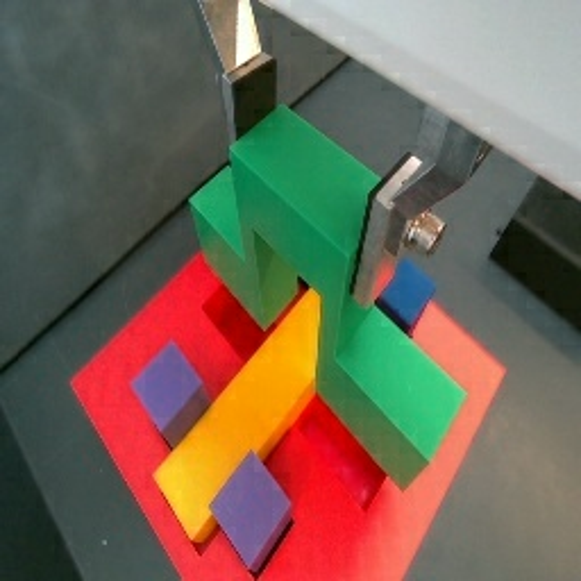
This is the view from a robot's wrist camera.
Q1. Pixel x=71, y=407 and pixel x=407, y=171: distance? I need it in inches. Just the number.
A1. 12.4

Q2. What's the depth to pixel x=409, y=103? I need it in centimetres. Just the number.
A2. 47.1

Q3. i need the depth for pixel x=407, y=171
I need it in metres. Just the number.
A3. 0.111

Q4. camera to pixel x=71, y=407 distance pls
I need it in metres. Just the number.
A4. 0.306

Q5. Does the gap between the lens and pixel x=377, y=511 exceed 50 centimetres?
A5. No

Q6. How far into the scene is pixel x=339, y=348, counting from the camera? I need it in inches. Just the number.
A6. 6.6

